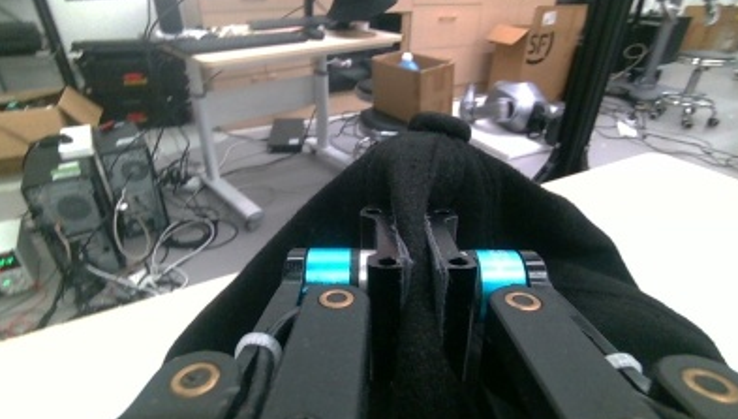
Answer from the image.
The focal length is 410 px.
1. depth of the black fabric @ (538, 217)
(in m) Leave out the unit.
0.14
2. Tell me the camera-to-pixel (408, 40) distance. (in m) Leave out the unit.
2.72
